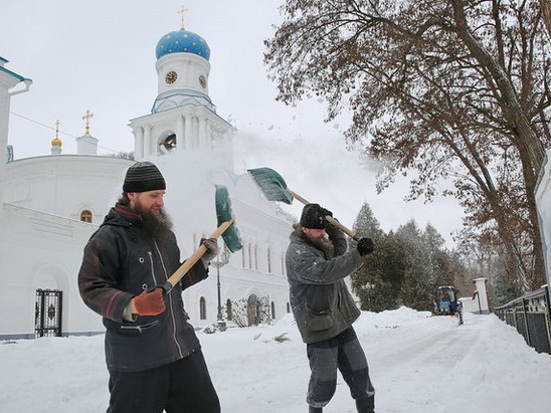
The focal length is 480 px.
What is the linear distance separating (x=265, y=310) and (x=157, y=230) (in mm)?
34467

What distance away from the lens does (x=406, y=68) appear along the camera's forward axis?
11439 millimetres

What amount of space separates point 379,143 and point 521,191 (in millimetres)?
6183

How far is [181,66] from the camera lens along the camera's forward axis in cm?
3234

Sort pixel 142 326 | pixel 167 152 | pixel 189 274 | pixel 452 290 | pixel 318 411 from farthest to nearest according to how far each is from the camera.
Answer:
pixel 452 290
pixel 167 152
pixel 318 411
pixel 189 274
pixel 142 326

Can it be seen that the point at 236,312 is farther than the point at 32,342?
Yes

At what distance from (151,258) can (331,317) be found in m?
1.62

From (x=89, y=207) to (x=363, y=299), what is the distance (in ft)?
72.4

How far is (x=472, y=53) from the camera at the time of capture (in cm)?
1003

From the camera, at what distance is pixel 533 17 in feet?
41.5

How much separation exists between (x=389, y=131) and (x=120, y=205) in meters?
11.3

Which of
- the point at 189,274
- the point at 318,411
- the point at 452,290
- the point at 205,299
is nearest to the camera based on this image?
the point at 189,274

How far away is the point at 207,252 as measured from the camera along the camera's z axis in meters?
3.20

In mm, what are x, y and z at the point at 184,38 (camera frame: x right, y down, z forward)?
(-6247, -11522, 33184)

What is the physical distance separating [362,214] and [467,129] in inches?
1501

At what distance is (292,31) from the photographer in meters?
10.8

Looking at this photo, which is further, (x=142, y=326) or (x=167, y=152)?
(x=167, y=152)

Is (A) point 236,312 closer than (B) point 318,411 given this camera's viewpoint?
No

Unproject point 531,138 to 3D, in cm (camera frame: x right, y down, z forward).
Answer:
(473, -126, 878)

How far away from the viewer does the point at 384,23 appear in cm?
1046

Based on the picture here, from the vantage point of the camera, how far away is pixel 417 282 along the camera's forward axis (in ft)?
130

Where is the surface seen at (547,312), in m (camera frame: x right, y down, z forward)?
(3.35, 1.30, 5.85)

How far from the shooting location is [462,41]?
11.4 m
